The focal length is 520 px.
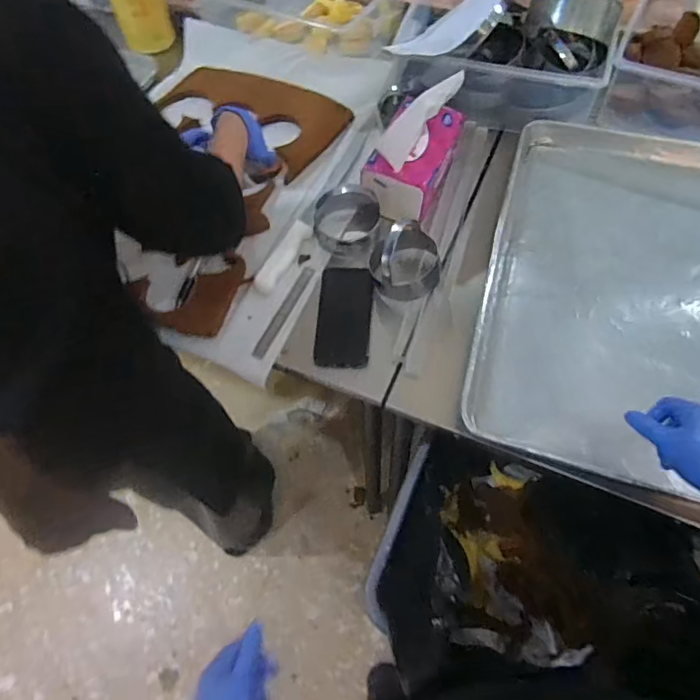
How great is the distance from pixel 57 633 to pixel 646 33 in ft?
5.632

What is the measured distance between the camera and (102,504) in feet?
2.392

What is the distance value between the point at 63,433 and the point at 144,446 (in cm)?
12.4

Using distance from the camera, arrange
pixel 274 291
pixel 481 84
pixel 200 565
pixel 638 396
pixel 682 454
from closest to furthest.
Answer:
pixel 682 454 < pixel 638 396 < pixel 274 291 < pixel 481 84 < pixel 200 565

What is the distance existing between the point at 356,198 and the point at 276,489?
2.730 feet

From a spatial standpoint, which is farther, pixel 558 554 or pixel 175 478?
pixel 175 478

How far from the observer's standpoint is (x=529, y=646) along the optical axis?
687 millimetres

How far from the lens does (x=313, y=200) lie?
80.7 centimetres

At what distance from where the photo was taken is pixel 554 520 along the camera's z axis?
0.724 m

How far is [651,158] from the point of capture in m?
0.842

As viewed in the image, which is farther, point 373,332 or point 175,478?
point 175,478

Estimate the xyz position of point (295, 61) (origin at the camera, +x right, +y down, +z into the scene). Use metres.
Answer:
(-0.114, -0.604, 1.060)

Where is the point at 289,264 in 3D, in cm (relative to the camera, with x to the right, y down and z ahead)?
(-9.2, -13.0, 78.5)

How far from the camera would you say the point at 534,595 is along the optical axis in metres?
0.710

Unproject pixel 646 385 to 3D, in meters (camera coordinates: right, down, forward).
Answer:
(0.376, 0.043, 0.675)

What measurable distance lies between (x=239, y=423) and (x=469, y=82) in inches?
36.83

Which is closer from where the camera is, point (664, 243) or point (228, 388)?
point (664, 243)

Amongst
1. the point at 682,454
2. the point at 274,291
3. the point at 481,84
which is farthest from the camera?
the point at 481,84

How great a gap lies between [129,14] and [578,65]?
0.865 meters

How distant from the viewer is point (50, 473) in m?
0.658

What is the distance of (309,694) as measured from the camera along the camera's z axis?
112.8 centimetres

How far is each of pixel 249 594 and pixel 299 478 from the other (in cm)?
28.6

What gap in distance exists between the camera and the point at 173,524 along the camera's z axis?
4.289 ft
